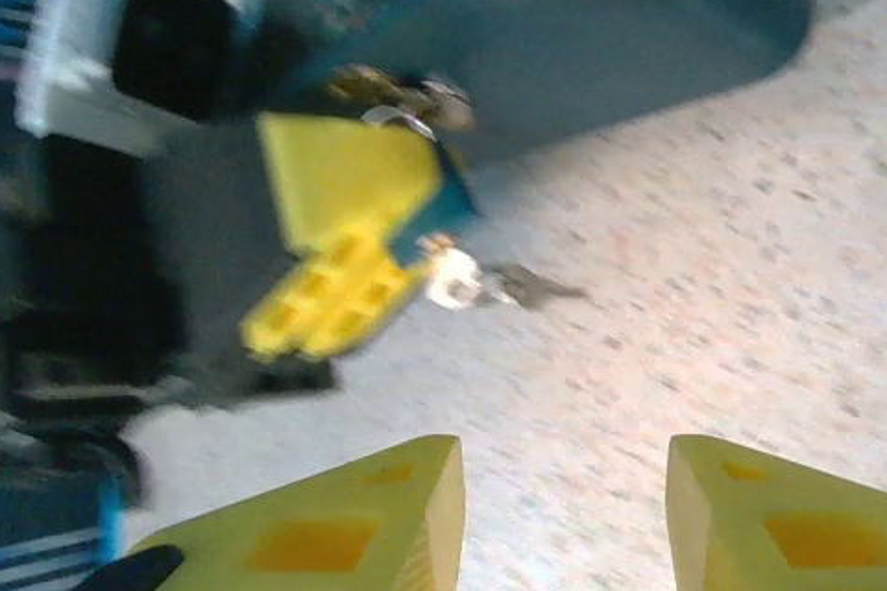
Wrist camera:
A robot ignoring depth compares the image sizes of the tiny thin dark metal key @ (518, 289) and the padlock @ (400, 96). Would it underestimate or overestimate the true size of the tiny thin dark metal key @ (518, 289) relative to the padlock @ (400, 96)?
=> Underestimate
If objects in the photo were listed from top to bottom, which of the padlock @ (400, 96) or the tiny thin dark metal key @ (518, 289) would come earlier?
=> The padlock
